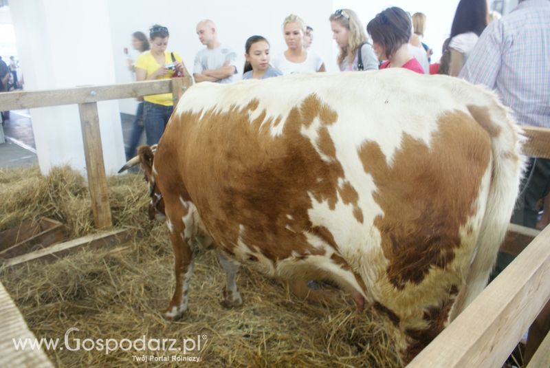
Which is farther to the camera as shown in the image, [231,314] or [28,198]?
[28,198]

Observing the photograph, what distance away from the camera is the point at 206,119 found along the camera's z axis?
209 cm

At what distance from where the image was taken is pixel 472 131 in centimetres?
127

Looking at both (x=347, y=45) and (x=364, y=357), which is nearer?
(x=364, y=357)

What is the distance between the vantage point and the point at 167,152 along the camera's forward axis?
2.42m

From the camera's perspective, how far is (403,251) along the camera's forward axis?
135 cm

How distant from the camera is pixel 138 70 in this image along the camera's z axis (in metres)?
4.64

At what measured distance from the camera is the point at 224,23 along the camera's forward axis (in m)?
8.54

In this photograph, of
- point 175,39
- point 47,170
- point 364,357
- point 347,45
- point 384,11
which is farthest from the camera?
point 175,39

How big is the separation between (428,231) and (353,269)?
1.14 feet

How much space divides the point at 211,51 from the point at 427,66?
2324 mm

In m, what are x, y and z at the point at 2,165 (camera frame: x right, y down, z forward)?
(-4.49, -0.31, 6.85)

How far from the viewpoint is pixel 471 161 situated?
1271mm

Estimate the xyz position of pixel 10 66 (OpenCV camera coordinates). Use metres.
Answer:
(-8.61, -3.83, 13.55)

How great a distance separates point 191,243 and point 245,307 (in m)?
0.59

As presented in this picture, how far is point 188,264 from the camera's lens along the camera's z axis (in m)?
2.69

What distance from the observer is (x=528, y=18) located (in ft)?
6.85

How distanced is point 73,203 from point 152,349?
1900 mm

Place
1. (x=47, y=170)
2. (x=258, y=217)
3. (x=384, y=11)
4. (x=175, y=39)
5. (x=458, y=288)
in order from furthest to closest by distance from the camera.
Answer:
(x=175, y=39), (x=47, y=170), (x=384, y=11), (x=258, y=217), (x=458, y=288)

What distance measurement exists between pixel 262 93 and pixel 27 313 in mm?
2190

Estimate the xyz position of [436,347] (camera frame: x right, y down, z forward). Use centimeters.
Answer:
(24, 25, 63)

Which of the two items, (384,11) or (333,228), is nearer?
(333,228)

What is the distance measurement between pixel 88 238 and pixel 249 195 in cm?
225
